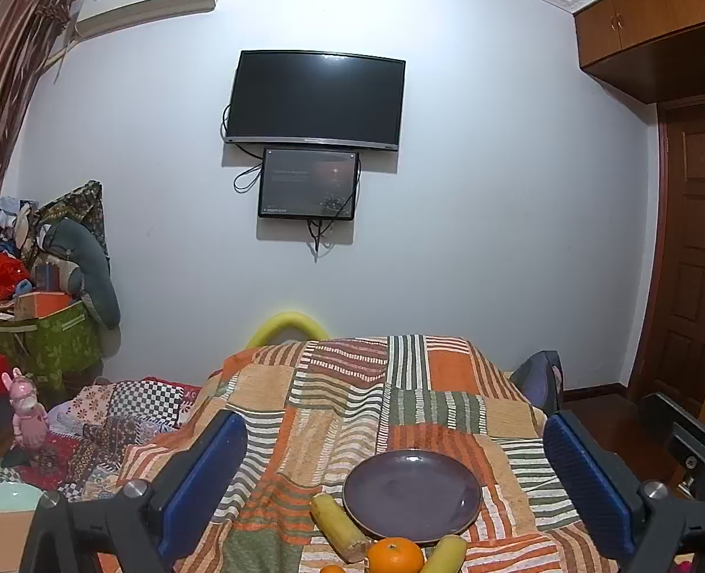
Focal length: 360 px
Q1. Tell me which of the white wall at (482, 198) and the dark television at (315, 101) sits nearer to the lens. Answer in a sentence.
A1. Between the white wall at (482, 198) and the dark television at (315, 101), the one more in the foreground is the dark television.

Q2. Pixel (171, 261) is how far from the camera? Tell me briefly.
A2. The image puts pixel (171, 261) at a depth of 5 feet.

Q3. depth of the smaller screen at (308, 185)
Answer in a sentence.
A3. The distance from the camera to the smaller screen at (308, 185) is 5 feet.

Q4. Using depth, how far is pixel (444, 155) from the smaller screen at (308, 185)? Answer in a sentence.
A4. As the crow flies, pixel (444, 155) to the smaller screen at (308, 185) is 2 feet.

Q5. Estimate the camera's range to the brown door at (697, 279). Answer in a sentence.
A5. The z-distance from the camera to the brown door at (697, 279) is 4 feet.

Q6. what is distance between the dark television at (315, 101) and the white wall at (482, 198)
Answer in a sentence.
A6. A string stretched from the dark television at (315, 101) to the white wall at (482, 198) would measure 3 feet.

